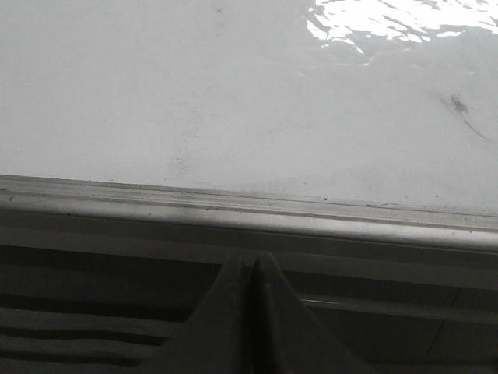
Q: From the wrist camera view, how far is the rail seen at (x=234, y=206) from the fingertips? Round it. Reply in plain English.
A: It measures 9 centimeters.
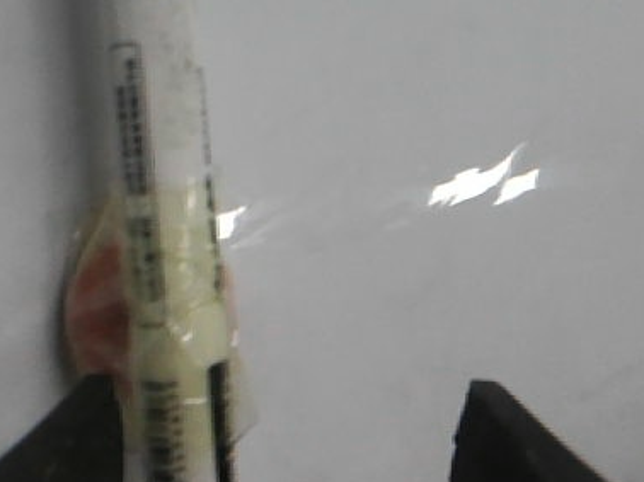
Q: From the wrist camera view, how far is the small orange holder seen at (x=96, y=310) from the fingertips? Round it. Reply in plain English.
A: It measures 4 centimeters.
